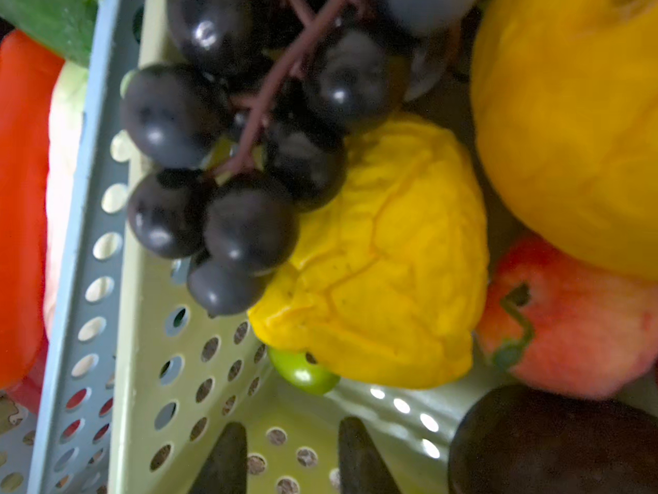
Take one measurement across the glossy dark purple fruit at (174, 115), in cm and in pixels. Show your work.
Physical size ≈ 1.9 cm
Edge pixels: (128, 83), (214, 143)
Size in pixels = √((214 − 128)² + (143 − 83)²) = 105 px
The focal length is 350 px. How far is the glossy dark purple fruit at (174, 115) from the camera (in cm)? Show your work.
Distance from the camera = focal length × physical size ÷ size in pixels = 350 × 1.9 ÷ 105 = 6.3 cm
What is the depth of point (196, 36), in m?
0.061
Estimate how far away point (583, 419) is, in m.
0.085
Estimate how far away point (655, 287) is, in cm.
7.5
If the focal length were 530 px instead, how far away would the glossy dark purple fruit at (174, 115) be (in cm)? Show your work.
Distance from the camera = focal length × physical size ÷ size in pixels = 530 × 1.9 ÷ 105 = 9.6 cm
